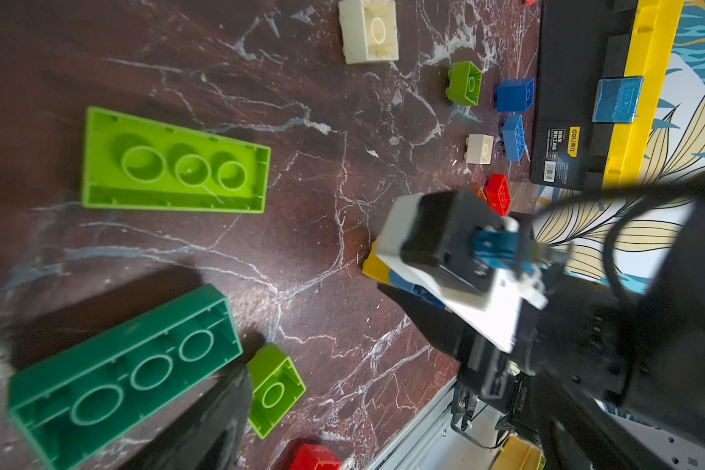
how should the end effector move to reach the lime green oblong brick located at (174, 163), relative to itself
(1) right 0.090 m / down 0.053 m / forward 0.052 m
(2) left 0.090 m / down 0.053 m / forward 0.052 m
(3) left 0.090 m / up 0.053 m / forward 0.052 m
(4) right 0.090 m / up 0.053 m / forward 0.052 m
3
can u tell if the dark green oblong brick located at (121, 374) is left or right of gripper
(1) right
(2) left
2
Ignoring left-right and up-down, how far ahead of the fingers along the tool axis is the dark green oblong brick located at (121, 374)?
0.009 m
